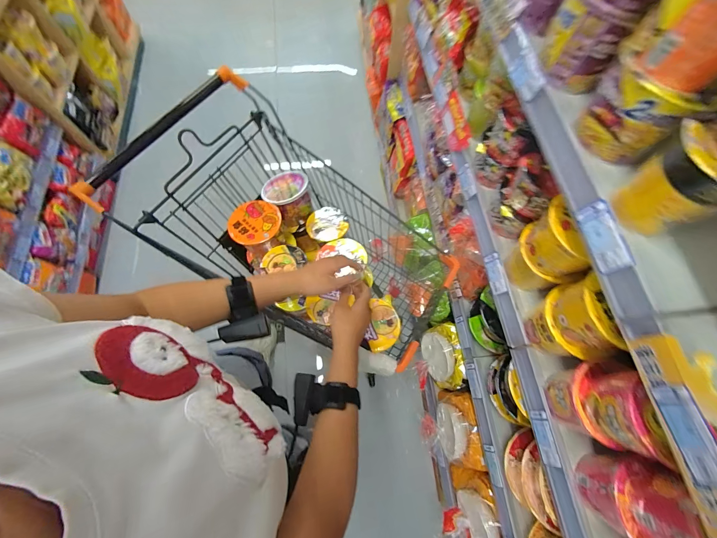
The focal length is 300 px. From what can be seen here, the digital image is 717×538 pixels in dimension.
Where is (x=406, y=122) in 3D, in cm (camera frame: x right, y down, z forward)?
(20.5, -62.3, 128.7)

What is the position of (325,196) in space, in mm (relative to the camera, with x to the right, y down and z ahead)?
(-103, -228, 947)

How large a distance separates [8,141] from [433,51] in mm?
1667

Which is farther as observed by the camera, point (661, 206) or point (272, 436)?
point (661, 206)

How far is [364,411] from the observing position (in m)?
1.932

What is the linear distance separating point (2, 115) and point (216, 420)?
1820mm

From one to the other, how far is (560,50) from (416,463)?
2.048m

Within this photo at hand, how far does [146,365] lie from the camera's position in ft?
0.776

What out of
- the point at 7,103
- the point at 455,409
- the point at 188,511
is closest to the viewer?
the point at 188,511

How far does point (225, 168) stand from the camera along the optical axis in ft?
2.569

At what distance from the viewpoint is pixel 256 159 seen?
2.796ft

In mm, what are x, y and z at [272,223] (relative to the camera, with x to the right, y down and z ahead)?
(-222, -117, 778)

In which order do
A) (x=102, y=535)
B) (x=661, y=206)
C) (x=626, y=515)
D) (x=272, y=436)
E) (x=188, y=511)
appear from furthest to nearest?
(x=626, y=515)
(x=661, y=206)
(x=272, y=436)
(x=188, y=511)
(x=102, y=535)

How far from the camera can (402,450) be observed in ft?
6.297

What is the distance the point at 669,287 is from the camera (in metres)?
0.384

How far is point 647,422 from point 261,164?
95.4 centimetres

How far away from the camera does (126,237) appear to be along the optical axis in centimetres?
176.9

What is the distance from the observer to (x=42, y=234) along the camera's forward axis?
1.233 metres

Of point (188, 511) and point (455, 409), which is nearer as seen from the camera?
point (188, 511)

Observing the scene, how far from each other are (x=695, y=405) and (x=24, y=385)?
0.580 metres

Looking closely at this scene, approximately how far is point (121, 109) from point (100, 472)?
2.322 meters

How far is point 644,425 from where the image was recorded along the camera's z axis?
0.382m

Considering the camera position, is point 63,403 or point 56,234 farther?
point 56,234
